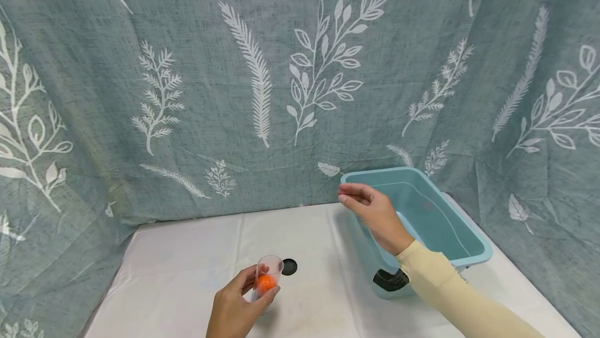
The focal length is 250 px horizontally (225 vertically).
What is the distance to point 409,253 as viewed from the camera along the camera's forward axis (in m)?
0.372

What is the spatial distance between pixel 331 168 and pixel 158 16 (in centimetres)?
51.3

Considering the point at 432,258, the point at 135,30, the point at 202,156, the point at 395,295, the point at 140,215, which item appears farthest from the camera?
the point at 140,215

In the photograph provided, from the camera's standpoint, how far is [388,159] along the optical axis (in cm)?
72.4

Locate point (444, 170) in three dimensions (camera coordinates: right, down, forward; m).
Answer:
(0.462, 0.005, 0.771)

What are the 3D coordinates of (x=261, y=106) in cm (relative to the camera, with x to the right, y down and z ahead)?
(-8.4, -15.0, 54.9)

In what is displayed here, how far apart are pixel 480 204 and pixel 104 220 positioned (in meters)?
0.955

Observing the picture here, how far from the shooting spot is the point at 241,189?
701mm

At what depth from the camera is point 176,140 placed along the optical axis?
0.588 meters

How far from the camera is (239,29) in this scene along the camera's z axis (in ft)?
1.492

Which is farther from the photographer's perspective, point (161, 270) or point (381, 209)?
point (161, 270)

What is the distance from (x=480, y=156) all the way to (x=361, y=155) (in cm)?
34.3

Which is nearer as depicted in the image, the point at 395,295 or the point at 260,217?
the point at 395,295

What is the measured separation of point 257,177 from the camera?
0.679 metres

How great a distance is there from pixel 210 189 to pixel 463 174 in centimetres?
76.1

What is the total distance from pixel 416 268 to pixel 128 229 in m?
0.727

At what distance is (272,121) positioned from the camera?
0.579m

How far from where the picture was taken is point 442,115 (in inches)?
25.05

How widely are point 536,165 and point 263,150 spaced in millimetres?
624

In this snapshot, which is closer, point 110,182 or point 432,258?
point 432,258

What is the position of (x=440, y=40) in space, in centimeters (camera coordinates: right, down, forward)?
(29.9, -30.4, 51.5)

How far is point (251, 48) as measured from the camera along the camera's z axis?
18.83 inches

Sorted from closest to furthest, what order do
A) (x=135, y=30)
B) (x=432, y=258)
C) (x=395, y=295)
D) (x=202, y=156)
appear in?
(x=432, y=258), (x=135, y=30), (x=395, y=295), (x=202, y=156)
